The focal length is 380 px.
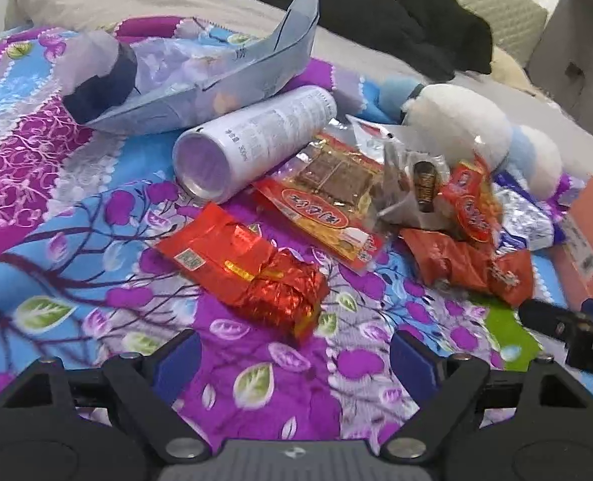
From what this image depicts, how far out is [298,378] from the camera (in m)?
0.183

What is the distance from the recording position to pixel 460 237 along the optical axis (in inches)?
12.38

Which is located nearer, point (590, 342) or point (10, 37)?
point (590, 342)

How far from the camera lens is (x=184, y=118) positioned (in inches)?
10.68

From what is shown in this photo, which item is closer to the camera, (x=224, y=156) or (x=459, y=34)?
(x=224, y=156)

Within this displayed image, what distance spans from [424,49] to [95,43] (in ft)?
2.057

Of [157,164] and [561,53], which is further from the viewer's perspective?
[561,53]

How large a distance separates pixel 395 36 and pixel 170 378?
27.90 inches

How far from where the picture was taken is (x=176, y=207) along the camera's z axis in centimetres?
25.6

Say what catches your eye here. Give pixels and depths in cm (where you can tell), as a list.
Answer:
- crumpled orange wrapper (467, 265): 28.9 cm
- red-and-yellow cracker packet (327, 195): 31.1 cm
- flowered bedspread (47, 215)
- shiny red foil pack (248, 275): 22.0 cm
- white can (248, 140): 26.4 cm

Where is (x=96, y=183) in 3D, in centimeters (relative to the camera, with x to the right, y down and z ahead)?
(-13.8, -4.0, 23.2)

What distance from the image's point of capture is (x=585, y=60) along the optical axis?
158.2cm

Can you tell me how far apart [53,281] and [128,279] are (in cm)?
4.4

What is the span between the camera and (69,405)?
2.56 inches

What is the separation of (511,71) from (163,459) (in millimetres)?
1364

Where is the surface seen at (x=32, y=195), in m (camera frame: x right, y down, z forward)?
(-0.178, -0.031, 0.207)

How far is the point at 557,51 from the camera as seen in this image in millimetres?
1595

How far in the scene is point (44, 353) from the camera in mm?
136
